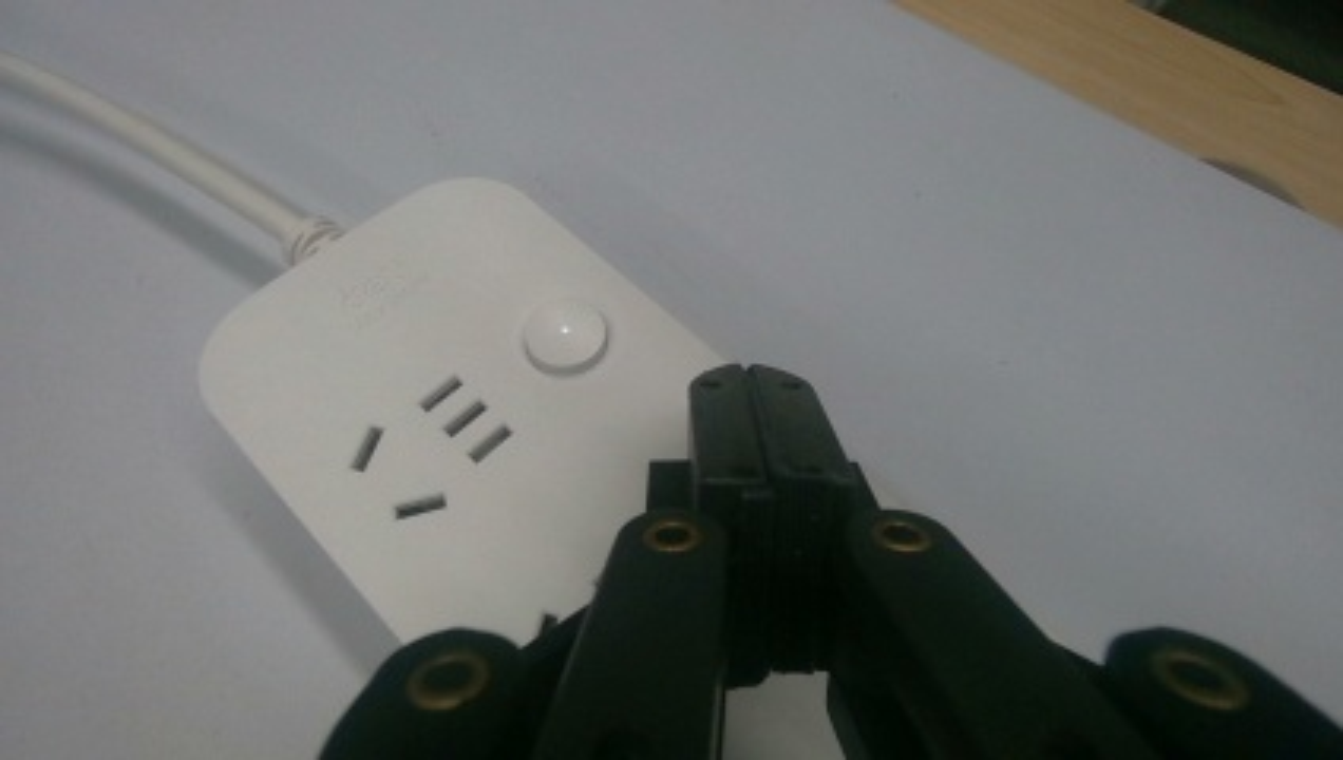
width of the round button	1.4 cm
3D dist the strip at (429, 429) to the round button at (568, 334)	2.8 cm
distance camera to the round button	11.9 cm
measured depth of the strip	11.1 cm
